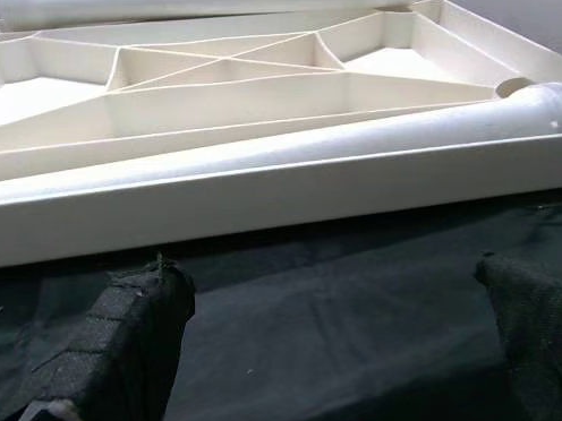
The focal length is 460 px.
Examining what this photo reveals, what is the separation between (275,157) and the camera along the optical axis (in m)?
0.229

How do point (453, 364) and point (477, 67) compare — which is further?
point (477, 67)

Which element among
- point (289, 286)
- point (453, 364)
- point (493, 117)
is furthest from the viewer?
point (493, 117)

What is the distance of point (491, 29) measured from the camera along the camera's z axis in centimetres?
41.6

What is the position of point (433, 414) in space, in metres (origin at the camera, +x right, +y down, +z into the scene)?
(0.054, 0.073, 0.159)

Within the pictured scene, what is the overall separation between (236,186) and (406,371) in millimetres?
110

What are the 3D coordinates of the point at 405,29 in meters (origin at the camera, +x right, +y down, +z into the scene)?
(0.125, -0.181, 0.466)

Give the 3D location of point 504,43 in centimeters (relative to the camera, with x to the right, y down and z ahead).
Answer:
(19.5, -14.5, 39.9)

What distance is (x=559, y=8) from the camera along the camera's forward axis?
1.519ft

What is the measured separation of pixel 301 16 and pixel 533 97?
0.884ft

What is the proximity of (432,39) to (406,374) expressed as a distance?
36.7cm

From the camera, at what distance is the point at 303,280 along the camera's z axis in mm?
202

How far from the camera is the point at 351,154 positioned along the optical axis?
9.02 inches

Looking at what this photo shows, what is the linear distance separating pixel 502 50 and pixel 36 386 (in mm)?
438

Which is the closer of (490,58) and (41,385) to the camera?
(41,385)

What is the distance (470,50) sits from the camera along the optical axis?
38.1 centimetres

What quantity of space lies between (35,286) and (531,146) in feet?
0.809

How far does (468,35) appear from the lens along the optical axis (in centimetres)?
44.7

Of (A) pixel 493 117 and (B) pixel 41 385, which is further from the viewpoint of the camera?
(A) pixel 493 117

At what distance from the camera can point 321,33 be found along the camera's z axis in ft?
1.356

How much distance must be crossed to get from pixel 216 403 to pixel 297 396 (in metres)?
0.028

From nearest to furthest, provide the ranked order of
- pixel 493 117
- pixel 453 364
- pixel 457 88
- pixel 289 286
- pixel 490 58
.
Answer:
pixel 453 364, pixel 289 286, pixel 493 117, pixel 457 88, pixel 490 58

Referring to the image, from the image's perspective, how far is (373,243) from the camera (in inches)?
8.62
